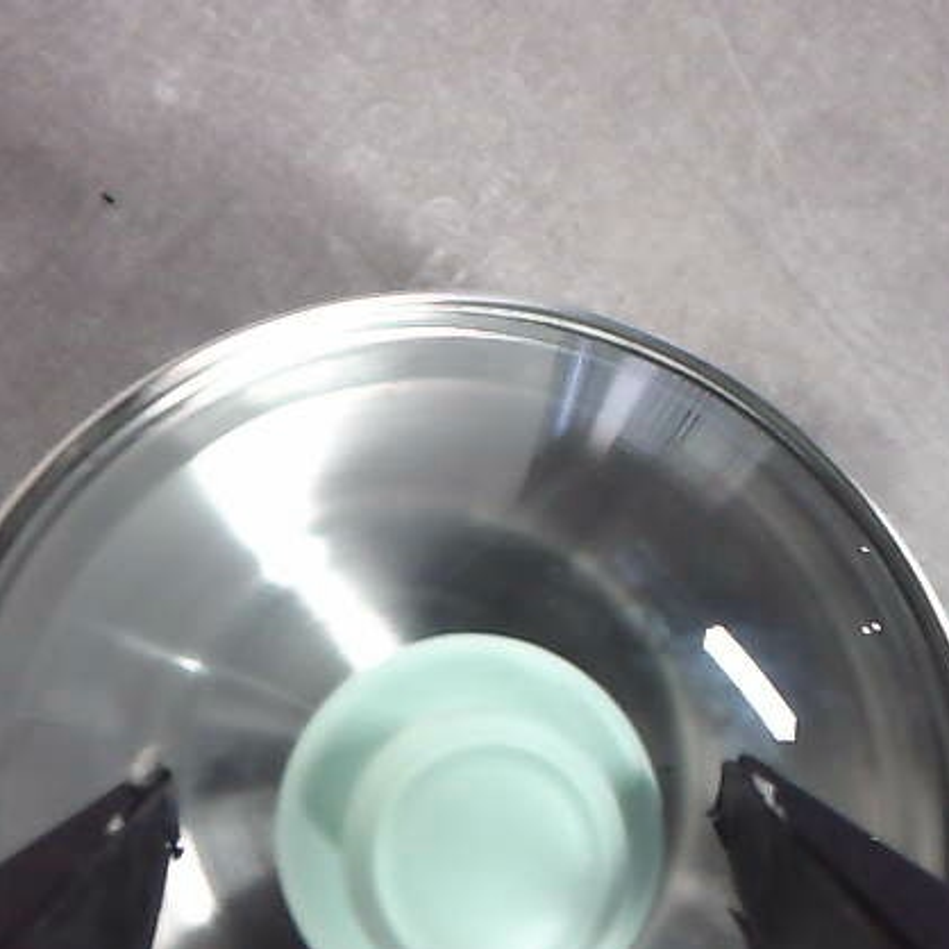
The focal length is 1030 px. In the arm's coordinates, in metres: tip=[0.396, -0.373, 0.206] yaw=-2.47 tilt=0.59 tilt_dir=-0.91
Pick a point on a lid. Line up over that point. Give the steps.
Lid: at (516, 725)
Where the gripper would land: (458, 793)
Gap right in the picture ≈ 0.006 m
Gap up in the picture ≈ 0.007 m
Picture right, in the arm's axes = (cos(yaw), sin(yaw)) = (cos(-2.47), sin(-2.47)) = (-0.783, -0.622)
Picture up, in the arm's axes = (-sin(yaw), cos(yaw)) = (0.622, -0.783)
Move = gap right × picture right + gap up × picture up = 0.006 × (-0.783, -0.622) + 0.007 × (0.622, -0.783) = (0.000, -0.009) m
New position = tip + move = (0.396, -0.373) + (0.000, -0.009) = (0.396, -0.382) m
Length of the move = √(0.000² + (-0.009)²) = 0.009 m
Lined up already (within 0.02 m)? 0.009 < 0.02, so yes
